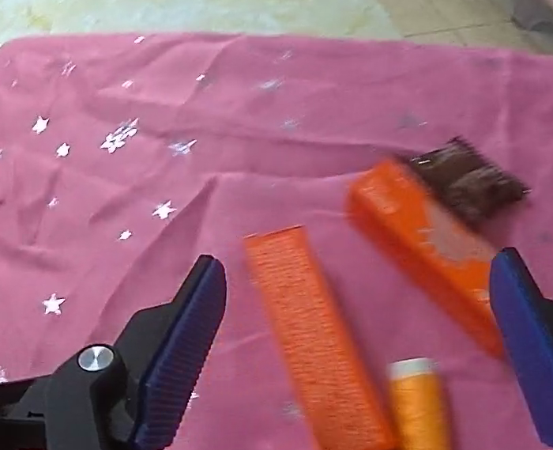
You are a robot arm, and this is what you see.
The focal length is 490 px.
Query: please estimate depth for the spot at pixel column 197, row 190
(in m) A rough figure will do. Digits only.
Result: 0.23
Query: What is the distance between the camera and the spot at pixel column 133, row 133? (in m) A rough figure will do. Digits only.
Result: 0.25
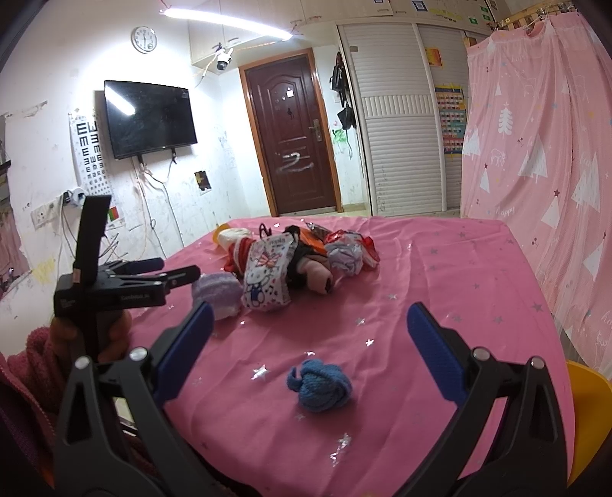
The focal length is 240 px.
Query: please estimate depth for the spot at pixel column 451, row 365
(in m) A rough figure will do. Digits only.
Result: 0.06
Query: What is the distance between the camera and the spot at pixel column 114, row 237? (in m) A rough figure will do. Digits only.
Result: 1.01
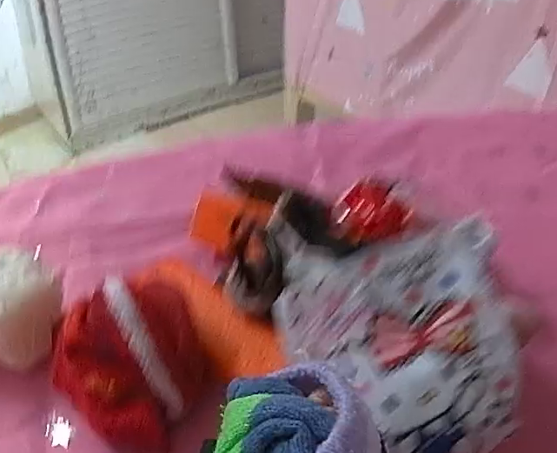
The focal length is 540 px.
Query: please estimate depth for the spot at pixel column 172, row 69
(in m) A rough figure will do. Digits only.
Result: 2.14
Query: What is the distance between the camera and the spot at pixel column 122, row 83? (in m) A rough figure will do. Digits only.
Result: 2.04
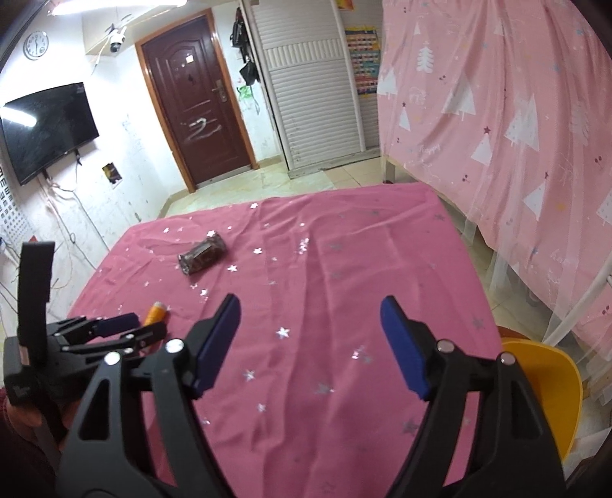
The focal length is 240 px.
Query: please estimate depth for the spot at pixel column 373, row 243
(in m) A rough figure will do. Digits only.
Result: 0.23
Query: What is the distance between the camera and the spot at pixel column 402, row 197? (in m) A rough figure will do. Digits only.
Result: 0.28
